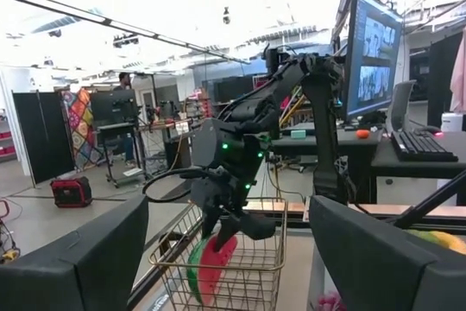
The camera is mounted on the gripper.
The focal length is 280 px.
- Wrist-cam up/down from the gripper's centerline toward the watermelon slice near 203,276: Down
- the watermelon slice near 203,276 horizontal side vs hand: Left
- the watermelon slice near 203,276 axial distance ahead of gripper: 27.5 cm
